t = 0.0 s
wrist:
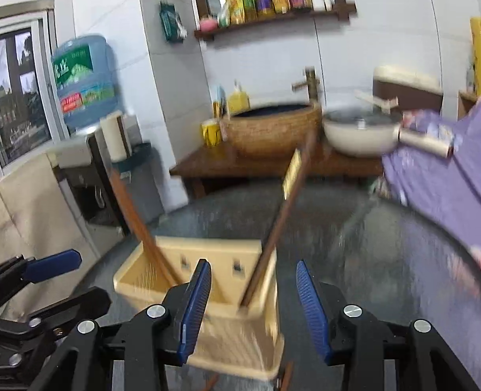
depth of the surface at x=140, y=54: 32.1 inches
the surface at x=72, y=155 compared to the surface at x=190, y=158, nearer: the surface at x=72, y=155
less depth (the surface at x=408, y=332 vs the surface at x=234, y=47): the surface at x=408, y=332
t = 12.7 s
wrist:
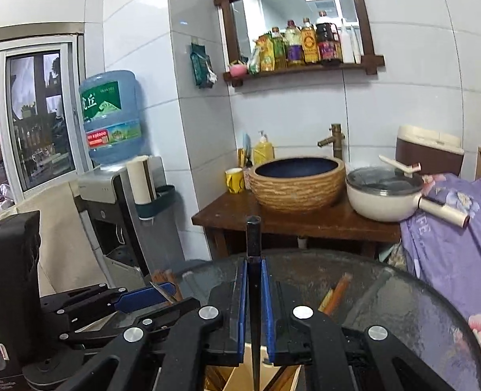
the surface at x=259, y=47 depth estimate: 39.0 inches
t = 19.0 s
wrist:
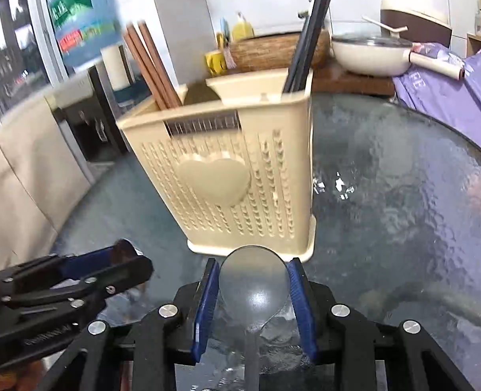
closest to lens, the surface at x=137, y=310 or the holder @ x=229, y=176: the holder @ x=229, y=176
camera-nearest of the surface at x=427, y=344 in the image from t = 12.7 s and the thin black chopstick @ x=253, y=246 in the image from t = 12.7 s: the thin black chopstick @ x=253, y=246 in the image from t = 12.7 s
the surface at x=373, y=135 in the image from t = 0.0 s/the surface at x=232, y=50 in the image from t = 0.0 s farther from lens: the surface at x=232, y=50 in the image from t = 0.0 s
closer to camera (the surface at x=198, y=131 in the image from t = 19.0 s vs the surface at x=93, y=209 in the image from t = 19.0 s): the surface at x=198, y=131 in the image from t = 19.0 s
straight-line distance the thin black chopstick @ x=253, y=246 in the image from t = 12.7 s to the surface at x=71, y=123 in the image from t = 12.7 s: 48.9 inches
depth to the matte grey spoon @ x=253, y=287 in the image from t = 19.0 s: 4.8 inches
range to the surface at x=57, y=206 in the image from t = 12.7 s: 35.2 inches
